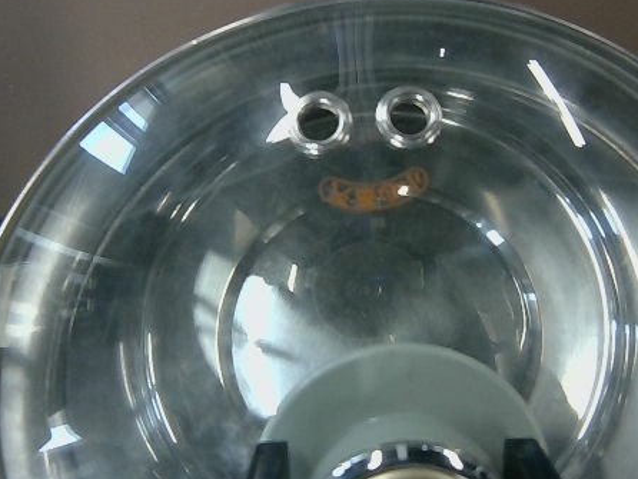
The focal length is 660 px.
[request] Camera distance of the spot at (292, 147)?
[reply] Roughly 233 mm.
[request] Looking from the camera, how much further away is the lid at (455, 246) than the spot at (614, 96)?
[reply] Roughly 93 mm.
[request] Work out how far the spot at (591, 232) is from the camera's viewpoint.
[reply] Roughly 251 mm.
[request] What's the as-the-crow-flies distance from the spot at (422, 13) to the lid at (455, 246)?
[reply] Roughly 120 mm.
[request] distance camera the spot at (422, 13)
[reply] Roughly 187 mm.
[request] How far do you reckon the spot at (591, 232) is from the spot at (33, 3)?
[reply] Roughly 262 mm.
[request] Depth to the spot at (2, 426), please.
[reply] Roughly 197 mm.
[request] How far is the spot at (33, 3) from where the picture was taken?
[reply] Roughly 304 mm.
